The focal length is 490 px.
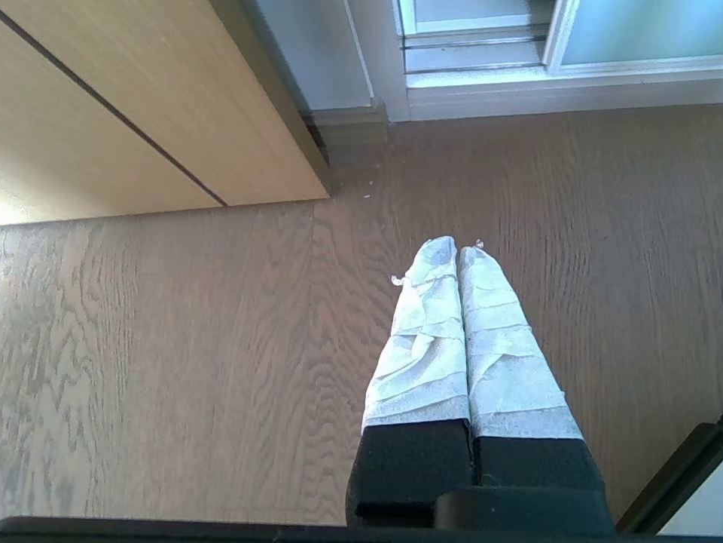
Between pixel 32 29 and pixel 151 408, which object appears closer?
pixel 32 29

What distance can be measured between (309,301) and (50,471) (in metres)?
0.44

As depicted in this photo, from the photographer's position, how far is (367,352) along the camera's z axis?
2.266ft

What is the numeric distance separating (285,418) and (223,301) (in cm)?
19.6

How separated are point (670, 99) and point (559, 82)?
18.0cm

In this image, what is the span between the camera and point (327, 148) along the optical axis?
0.79 metres

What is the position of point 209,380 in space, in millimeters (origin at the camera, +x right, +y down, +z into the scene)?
(-214, 156, 724)

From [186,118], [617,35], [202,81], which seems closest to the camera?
[202,81]

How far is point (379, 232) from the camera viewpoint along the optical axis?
29.07 inches

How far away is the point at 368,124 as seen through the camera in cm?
74.1

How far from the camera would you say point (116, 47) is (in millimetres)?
436

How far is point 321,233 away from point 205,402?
292 mm

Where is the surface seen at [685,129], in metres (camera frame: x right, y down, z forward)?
(0.488, -0.214, 0.701)

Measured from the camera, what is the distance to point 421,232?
724mm

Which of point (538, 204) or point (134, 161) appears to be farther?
point (538, 204)

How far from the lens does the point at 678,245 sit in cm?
65.8

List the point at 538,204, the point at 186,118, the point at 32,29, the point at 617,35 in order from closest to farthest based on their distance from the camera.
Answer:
the point at 32,29, the point at 186,118, the point at 617,35, the point at 538,204

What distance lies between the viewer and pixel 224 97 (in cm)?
50.1

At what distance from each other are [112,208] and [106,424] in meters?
0.32

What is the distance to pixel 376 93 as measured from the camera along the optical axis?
0.71 metres

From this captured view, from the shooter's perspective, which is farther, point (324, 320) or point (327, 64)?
point (324, 320)

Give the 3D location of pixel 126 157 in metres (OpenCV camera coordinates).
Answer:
(-0.279, -0.136, 0.620)

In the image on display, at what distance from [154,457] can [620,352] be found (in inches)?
25.89
